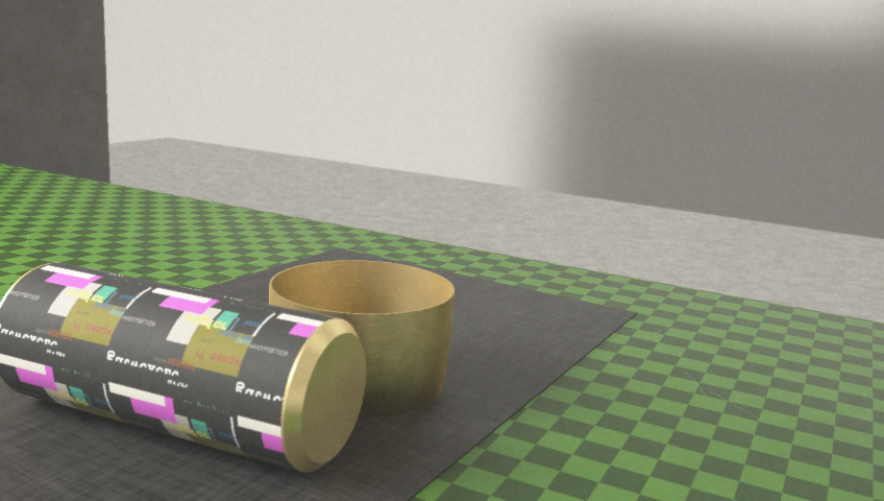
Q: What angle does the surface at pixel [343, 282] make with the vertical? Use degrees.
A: 1
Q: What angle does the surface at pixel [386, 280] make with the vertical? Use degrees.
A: 0
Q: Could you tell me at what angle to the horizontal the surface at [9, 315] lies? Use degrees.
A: 60
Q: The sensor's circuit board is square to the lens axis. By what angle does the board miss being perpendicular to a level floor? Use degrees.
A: 14
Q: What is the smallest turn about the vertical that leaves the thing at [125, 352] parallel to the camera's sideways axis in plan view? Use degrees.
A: 22
